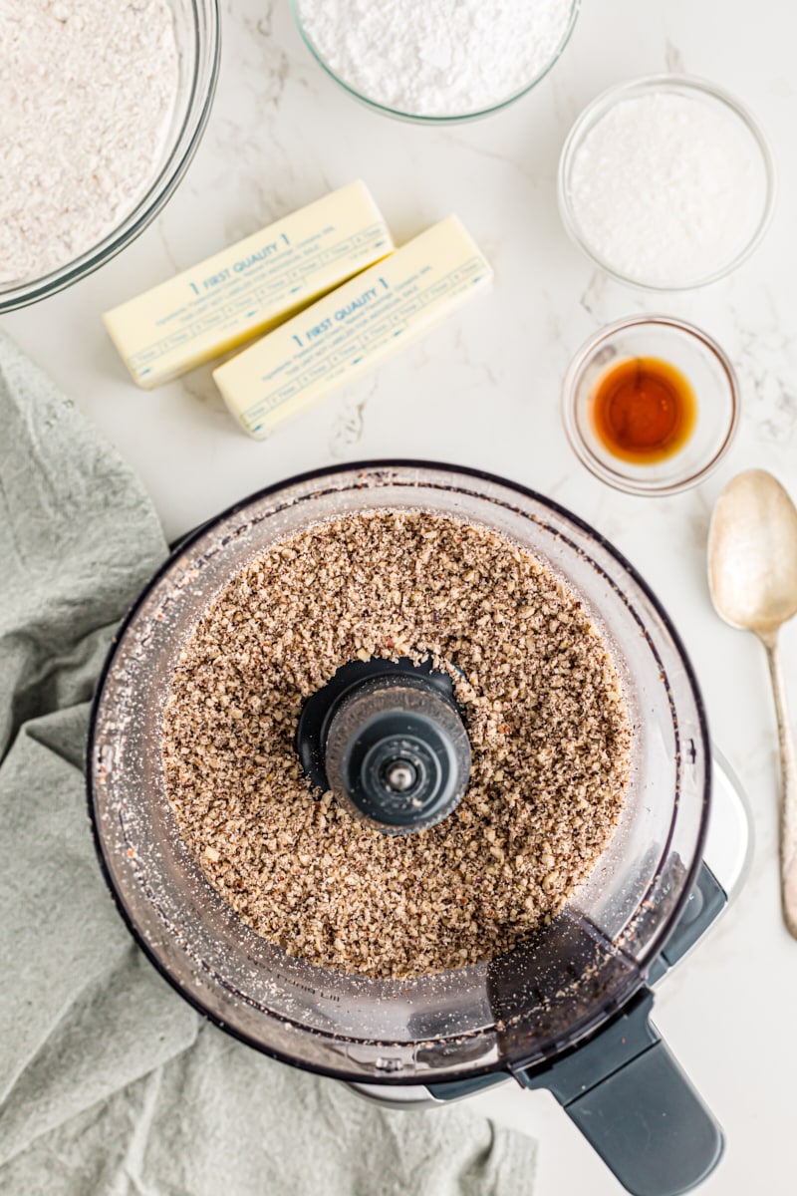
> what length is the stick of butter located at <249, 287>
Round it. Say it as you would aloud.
Five inches
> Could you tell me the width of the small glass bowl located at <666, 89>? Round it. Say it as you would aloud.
Four inches
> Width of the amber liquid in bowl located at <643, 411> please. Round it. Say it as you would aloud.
Two inches
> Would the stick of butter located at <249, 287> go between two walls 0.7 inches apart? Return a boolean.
False
